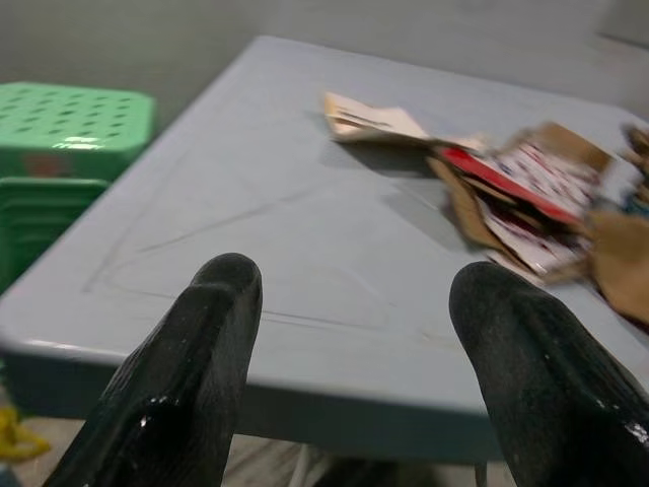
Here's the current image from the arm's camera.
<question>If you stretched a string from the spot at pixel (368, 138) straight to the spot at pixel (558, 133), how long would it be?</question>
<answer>approximately 18.6 cm</answer>
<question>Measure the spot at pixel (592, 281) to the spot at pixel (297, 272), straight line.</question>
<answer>approximately 19.5 cm</answer>
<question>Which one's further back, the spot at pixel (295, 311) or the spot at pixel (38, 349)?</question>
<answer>the spot at pixel (295, 311)</answer>
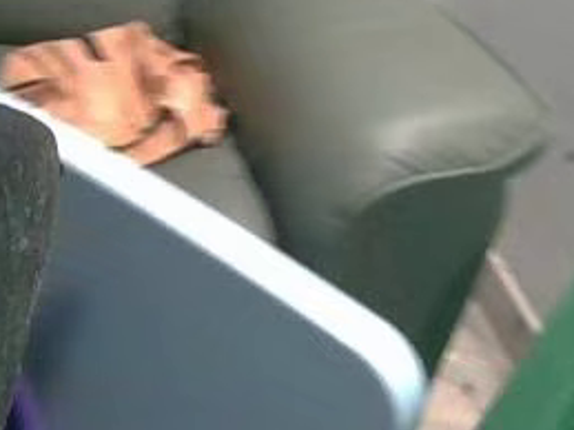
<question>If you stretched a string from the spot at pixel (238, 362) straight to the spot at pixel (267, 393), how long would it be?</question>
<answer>approximately 2.0 cm</answer>
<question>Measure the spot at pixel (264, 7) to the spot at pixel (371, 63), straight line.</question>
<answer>approximately 16.0 cm</answer>
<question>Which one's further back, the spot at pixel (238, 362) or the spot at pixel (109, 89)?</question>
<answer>the spot at pixel (109, 89)</answer>
